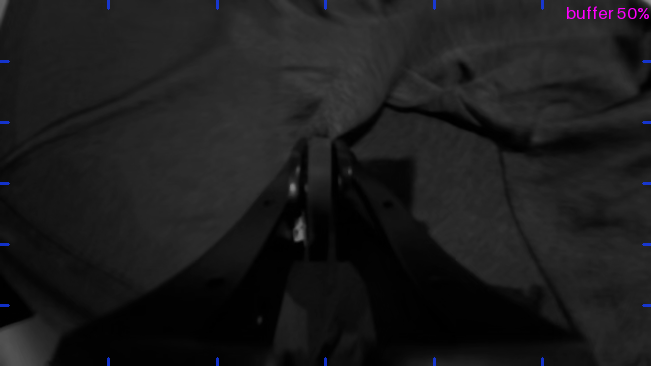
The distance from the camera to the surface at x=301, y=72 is 15.6 cm.
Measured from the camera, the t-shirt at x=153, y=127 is 19.8 cm away.
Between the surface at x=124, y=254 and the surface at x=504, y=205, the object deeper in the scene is the surface at x=124, y=254.
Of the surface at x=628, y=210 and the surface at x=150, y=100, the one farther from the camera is the surface at x=150, y=100.
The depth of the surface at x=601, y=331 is 12.8 cm.
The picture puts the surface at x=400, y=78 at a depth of 13.0 cm.
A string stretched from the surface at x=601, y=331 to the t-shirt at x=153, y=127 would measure 28.4 cm.
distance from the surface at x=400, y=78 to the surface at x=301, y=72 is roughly 5.7 cm
